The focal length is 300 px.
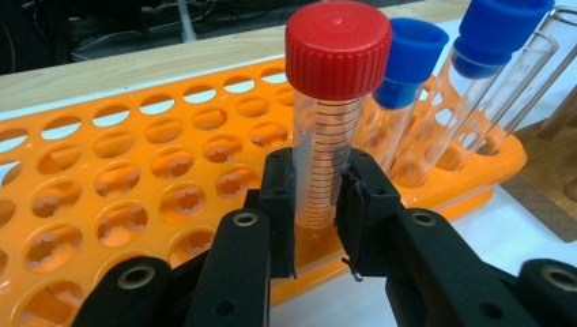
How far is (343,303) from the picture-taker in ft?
0.453

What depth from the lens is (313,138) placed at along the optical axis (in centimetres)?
6.5

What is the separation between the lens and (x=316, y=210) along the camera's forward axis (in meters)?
0.088

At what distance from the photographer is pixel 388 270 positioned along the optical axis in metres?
0.077

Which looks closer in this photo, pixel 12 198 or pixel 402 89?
pixel 402 89

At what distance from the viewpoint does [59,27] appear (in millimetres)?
1377

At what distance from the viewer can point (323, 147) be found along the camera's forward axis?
0.067 metres

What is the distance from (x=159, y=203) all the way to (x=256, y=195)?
0.051m

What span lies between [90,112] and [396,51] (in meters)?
0.152

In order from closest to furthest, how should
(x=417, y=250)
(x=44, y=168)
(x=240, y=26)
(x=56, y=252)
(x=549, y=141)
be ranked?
(x=417, y=250)
(x=56, y=252)
(x=44, y=168)
(x=549, y=141)
(x=240, y=26)

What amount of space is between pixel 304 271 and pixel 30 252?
0.319 feet

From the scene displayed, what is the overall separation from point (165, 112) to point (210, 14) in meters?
1.866

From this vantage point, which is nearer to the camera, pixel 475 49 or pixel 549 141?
pixel 475 49

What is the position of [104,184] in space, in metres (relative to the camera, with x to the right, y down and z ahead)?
(-0.078, 0.009, 0.125)

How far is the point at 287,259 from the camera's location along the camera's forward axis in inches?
3.20

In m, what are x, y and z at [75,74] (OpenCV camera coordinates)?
(-0.210, -0.089, 0.289)

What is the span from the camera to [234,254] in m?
0.059
